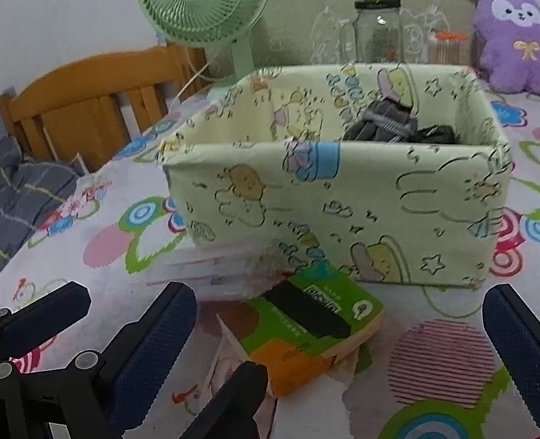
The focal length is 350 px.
Input: What's the 3D distance the spot at (234, 178) to the spot at (323, 32)?
1) 4128 mm
2) 1058 mm
3) 2090 mm
4) 536 mm
Output: 4)
Input: hey which is further back, the spot at (323, 32) or the spot at (234, 178)
1) the spot at (234, 178)
2) the spot at (323, 32)
Output: 2)
Input: Please estimate how far the spot at (179, 364) lies from the spot at (325, 175).
1) 87 mm
2) 141 mm
Output: 2)
Input: As seen in the photo, which lies farther from the camera: the spot at (90, 88) or the spot at (325, 175)?
1) the spot at (325, 175)
2) the spot at (90, 88)
Output: 2)
Input: what is distance of the spot at (185, 358) to the camera
1) 197 mm
2) 92 mm
Output: 1)
Input: Estimate, in the real 3D scene, the distance from the spot at (185, 358) to the spot at (90, 88).
1) 861 mm
2) 466 mm
3) 2939 mm
4) 1591 mm
Output: 1)
Input: How much distance separates the camera from the spot at (359, 297)?
1) 459 mm
2) 283 mm
3) 175 mm
Output: 3)
